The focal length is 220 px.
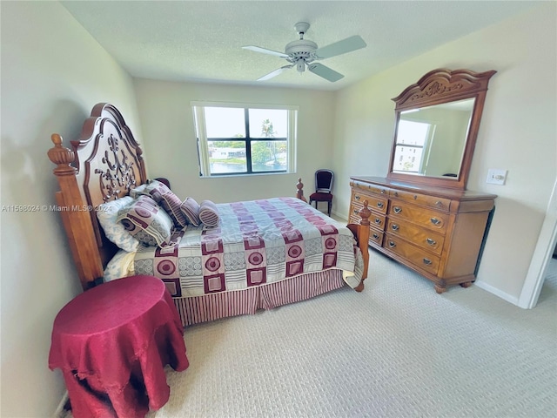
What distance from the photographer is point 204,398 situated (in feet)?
4.16

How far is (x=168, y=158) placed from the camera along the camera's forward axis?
12.4 ft

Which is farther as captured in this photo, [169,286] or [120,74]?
[120,74]

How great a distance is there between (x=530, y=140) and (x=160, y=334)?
3.06 m

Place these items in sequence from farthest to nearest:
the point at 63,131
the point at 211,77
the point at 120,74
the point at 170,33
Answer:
1. the point at 211,77
2. the point at 120,74
3. the point at 170,33
4. the point at 63,131

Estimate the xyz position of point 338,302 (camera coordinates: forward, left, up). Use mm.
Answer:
(2045, -543, -853)

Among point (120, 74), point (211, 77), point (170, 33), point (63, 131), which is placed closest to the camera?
point (63, 131)

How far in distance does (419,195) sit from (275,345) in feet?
6.23

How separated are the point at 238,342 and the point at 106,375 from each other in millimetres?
813

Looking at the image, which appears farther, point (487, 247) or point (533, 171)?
point (487, 247)

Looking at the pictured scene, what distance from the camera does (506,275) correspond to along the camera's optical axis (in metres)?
2.05

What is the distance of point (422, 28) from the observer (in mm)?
2008

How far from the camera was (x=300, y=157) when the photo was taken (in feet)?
14.7

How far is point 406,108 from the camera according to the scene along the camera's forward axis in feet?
9.25

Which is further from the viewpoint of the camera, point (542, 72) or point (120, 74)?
point (120, 74)

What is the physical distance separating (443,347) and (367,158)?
276 cm

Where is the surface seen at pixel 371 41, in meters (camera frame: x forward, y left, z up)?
(2.25, -0.93, 1.68)

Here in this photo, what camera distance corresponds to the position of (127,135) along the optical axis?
236 cm

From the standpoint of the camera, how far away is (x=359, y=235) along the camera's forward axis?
211 centimetres

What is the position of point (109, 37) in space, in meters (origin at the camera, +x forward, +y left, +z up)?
(2.12, 1.60, 1.62)

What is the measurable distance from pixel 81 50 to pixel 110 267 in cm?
181

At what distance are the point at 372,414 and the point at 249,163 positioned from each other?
3830mm

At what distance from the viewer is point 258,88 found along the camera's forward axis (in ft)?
12.8
